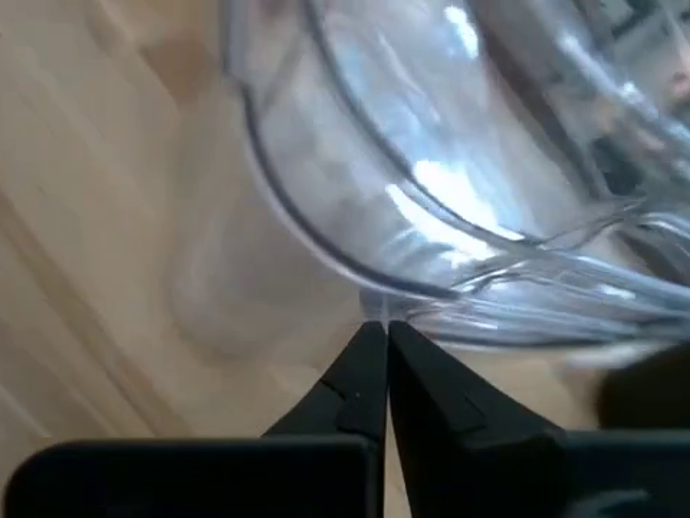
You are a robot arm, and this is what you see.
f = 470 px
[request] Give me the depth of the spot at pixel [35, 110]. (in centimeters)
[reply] 17.1 cm
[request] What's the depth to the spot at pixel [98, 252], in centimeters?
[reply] 16.3 cm
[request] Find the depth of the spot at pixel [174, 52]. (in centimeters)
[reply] 21.2 cm
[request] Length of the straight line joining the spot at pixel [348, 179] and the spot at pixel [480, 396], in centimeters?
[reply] 14.7 cm
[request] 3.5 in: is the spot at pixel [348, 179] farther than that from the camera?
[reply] Yes
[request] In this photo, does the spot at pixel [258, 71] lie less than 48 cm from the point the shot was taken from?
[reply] Yes
